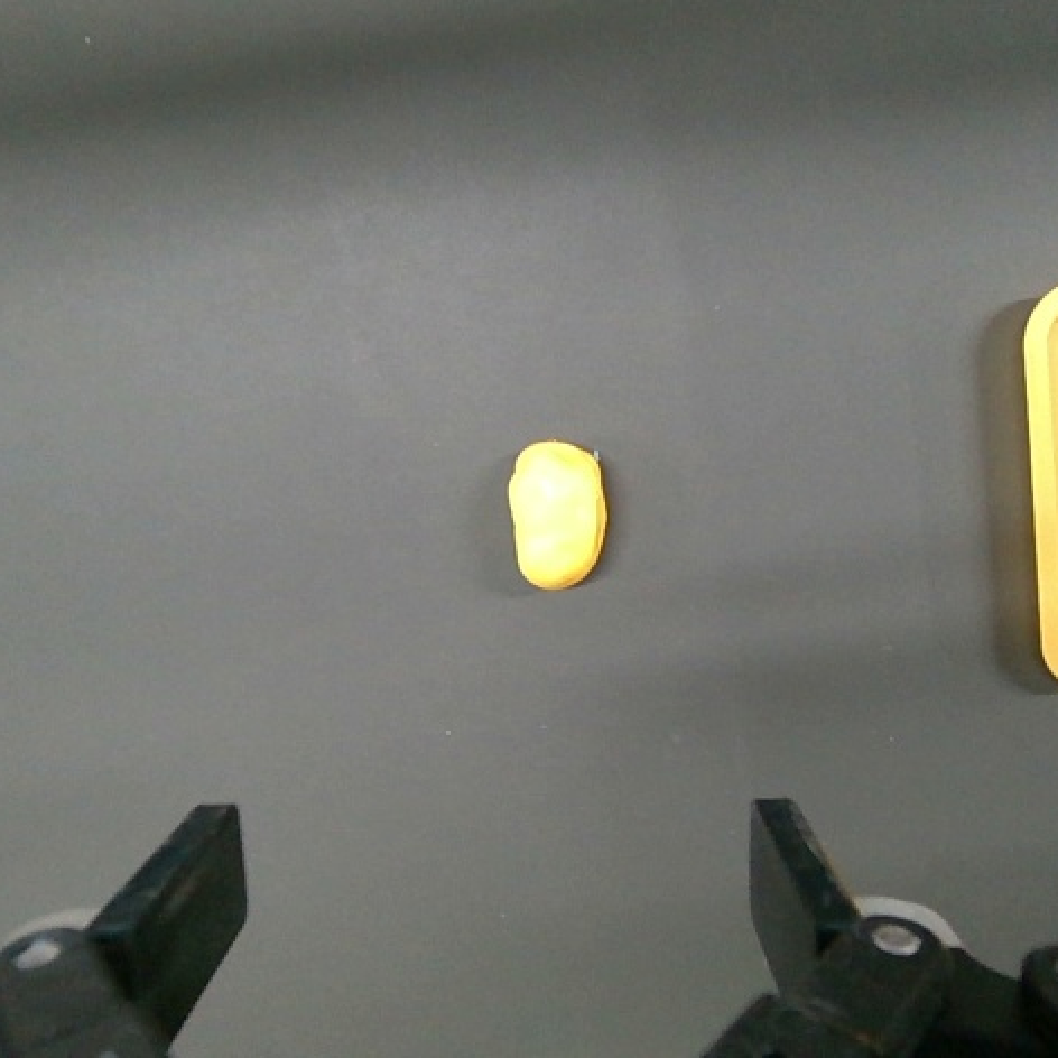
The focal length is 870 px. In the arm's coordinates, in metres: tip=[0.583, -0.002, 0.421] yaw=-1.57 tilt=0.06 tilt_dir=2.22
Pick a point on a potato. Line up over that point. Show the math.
Potato: pixel (559, 514)
Spot straight below the gripper: (569, 552)
Error right in the picture ≈ -0.006 m
Error up in the picture ≈ 0.024 m
Picture right, in the arm's axes = (cos(yaw), sin(yaw)) = (cos(-1.57), sin(-1.57)) = (0.001, -1.000)
Picture up, in the arm's axes = (-sin(yaw), cos(yaw)) = (1.000, 0.001)
Move = error right · picture right + error up · picture up = -0.006 · (0.001, -1.000) + 0.024 · (1.000, 0.001) = (0.024, 0.006) m
Goal = tip + move = (0.583, -0.002) + (0.024, 0.006) = (0.607, 0.004) m
Distance to move = √(0.024² + 0.006²) = 0.025 m
Lined up before the move (within 0.02 m)? 0.025 ≥ 0.02, so no
